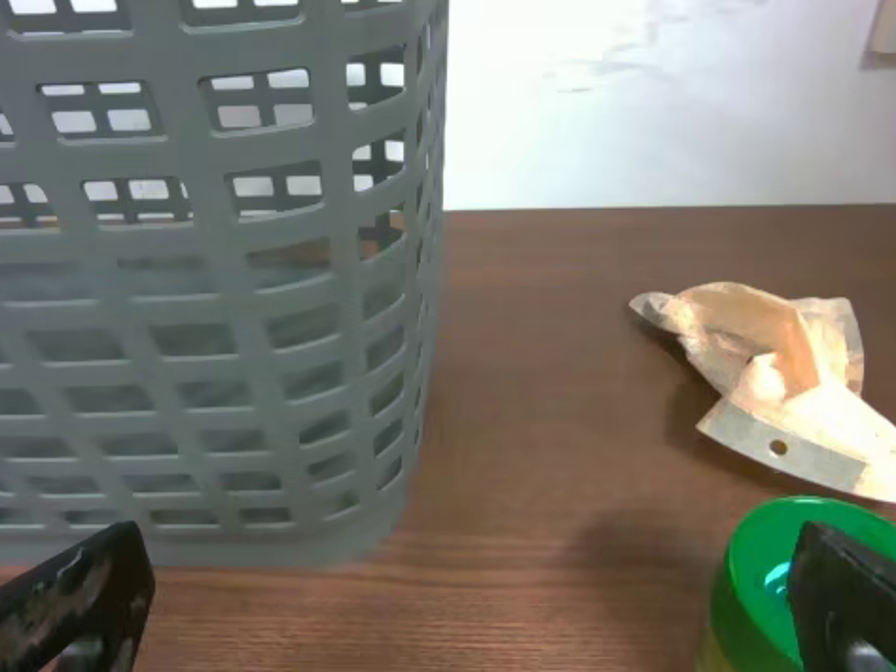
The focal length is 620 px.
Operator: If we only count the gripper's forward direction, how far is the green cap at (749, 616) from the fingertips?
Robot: approximately 4.9 cm
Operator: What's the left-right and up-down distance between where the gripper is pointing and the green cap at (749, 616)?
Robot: right: 7.5 cm, then down: 7.1 cm
